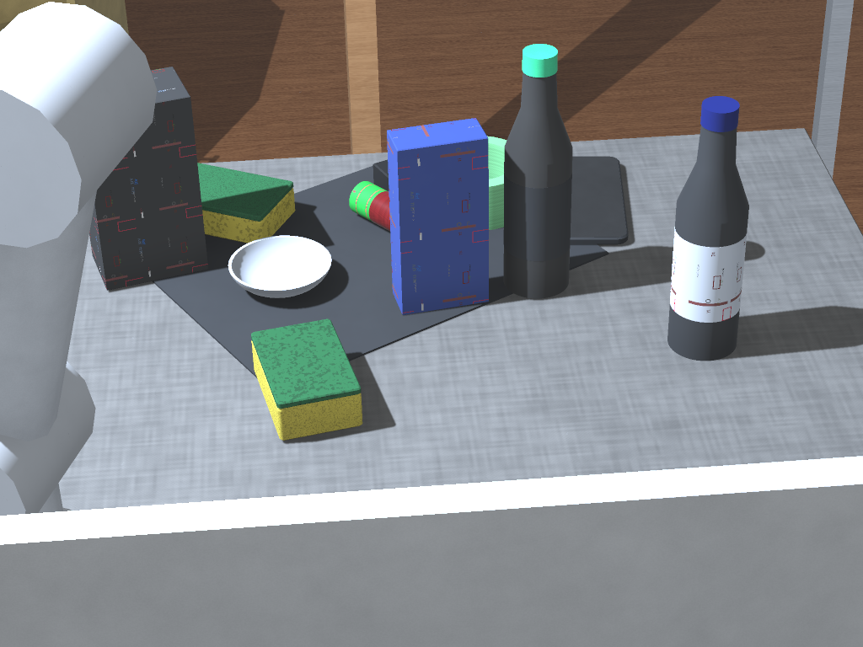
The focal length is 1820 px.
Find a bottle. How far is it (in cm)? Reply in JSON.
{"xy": [538, 184], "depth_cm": 158.3}
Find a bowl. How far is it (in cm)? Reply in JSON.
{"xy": [280, 265], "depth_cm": 169.6}
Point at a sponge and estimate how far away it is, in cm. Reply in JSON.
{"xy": [307, 379], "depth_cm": 148.6}
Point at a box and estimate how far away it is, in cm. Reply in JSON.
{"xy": [152, 199], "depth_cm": 164.0}
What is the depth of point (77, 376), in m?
1.28
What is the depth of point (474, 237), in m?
1.60
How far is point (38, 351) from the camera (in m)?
1.16
